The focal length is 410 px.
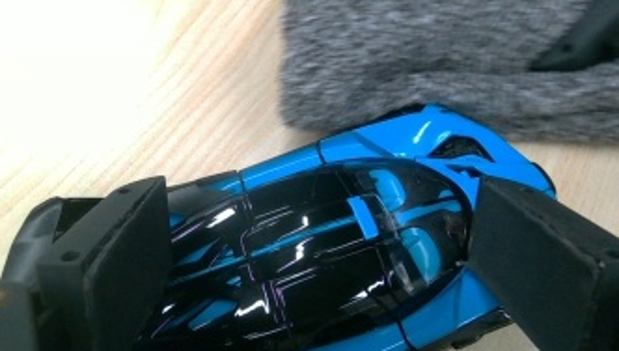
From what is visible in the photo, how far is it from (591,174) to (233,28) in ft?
0.48

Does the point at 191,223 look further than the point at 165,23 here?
No

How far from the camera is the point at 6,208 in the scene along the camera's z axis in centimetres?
13.5

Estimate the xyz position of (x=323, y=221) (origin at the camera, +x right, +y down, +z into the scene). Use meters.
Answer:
(0.003, 0.011, 0.096)

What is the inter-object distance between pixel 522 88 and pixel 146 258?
122 mm

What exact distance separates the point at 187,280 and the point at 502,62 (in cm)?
11.6

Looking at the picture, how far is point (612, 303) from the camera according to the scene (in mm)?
63

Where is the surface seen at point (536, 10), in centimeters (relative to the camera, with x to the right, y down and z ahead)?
(7.1, -5.2, 13.2)

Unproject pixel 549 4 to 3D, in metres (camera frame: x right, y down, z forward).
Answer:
(0.075, -0.054, 0.132)

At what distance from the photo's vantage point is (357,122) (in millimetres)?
137

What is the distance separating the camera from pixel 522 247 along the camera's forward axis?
0.254 feet

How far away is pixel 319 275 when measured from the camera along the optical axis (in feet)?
0.30

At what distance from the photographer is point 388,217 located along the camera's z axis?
103mm

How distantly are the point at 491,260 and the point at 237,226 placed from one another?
5.7cm

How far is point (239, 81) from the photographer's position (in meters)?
0.16

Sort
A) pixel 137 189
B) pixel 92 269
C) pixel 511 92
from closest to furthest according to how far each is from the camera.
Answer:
1. pixel 92 269
2. pixel 137 189
3. pixel 511 92

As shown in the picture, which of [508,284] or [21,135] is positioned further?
[21,135]

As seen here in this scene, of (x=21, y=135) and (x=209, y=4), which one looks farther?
(x=209, y=4)

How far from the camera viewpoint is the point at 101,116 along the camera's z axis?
15.4cm

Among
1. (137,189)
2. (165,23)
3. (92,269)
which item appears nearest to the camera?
(92,269)

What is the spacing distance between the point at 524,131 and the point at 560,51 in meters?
0.03

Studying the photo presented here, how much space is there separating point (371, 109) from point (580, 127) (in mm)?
73

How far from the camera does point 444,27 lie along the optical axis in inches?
5.20
